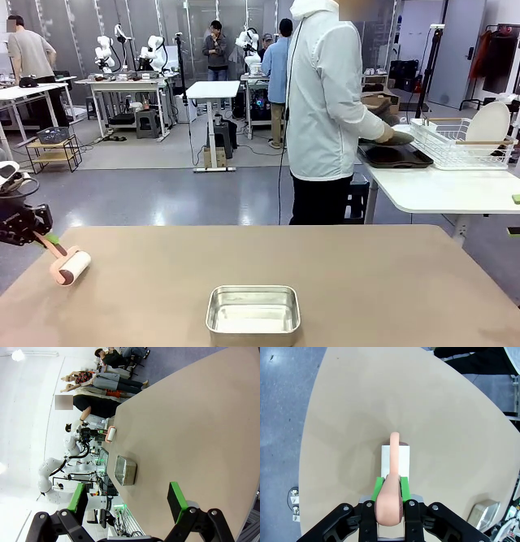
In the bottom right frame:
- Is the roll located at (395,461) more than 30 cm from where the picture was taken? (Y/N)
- N.
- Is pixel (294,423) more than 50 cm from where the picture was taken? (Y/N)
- Y.
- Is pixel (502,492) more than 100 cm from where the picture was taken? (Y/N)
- N.
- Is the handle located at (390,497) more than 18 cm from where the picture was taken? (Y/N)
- N.
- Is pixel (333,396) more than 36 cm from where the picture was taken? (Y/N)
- N.
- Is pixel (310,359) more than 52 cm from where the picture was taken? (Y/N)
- Y.
